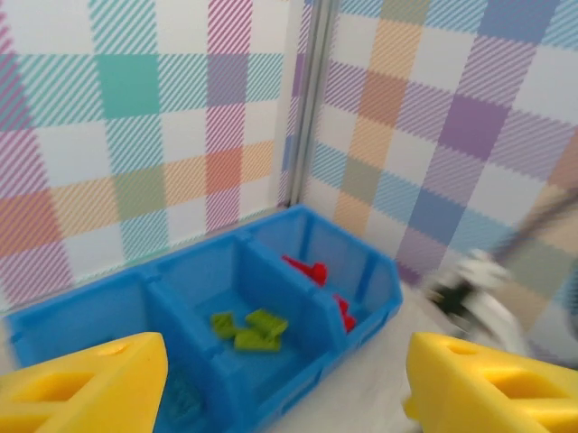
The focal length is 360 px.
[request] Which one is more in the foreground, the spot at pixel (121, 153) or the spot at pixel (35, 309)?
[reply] The spot at pixel (35, 309).
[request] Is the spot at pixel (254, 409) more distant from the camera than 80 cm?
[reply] Nope.
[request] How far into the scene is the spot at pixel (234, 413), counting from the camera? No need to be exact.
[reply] ~35 cm.
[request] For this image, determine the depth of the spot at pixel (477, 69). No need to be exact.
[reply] ~55 cm.
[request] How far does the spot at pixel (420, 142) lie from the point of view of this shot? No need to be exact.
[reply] ~65 cm.
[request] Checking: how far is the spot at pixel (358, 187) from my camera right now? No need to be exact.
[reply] ~78 cm.
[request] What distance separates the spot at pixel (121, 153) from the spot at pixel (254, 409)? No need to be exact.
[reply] ~42 cm.
